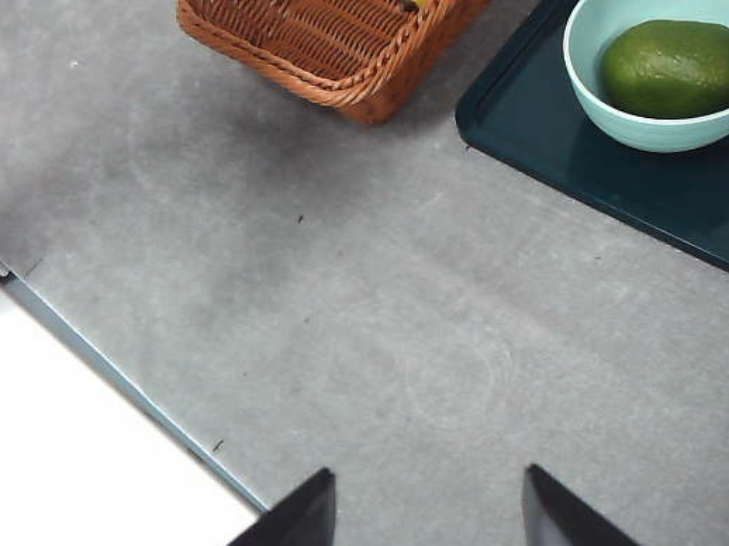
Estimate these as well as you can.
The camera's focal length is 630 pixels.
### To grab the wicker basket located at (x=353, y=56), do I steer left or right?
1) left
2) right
1

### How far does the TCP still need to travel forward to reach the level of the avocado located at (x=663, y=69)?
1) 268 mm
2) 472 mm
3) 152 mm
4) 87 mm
1

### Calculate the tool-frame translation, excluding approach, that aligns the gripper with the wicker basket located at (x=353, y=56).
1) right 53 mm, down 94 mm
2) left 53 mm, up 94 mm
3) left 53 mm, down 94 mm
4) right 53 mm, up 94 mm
2

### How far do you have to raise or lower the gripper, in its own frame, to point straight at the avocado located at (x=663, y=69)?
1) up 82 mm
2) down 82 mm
1

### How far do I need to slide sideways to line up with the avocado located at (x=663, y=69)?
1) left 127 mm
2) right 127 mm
2

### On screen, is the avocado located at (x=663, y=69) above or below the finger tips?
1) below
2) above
2

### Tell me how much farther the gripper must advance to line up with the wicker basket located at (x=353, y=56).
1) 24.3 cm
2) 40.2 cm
2

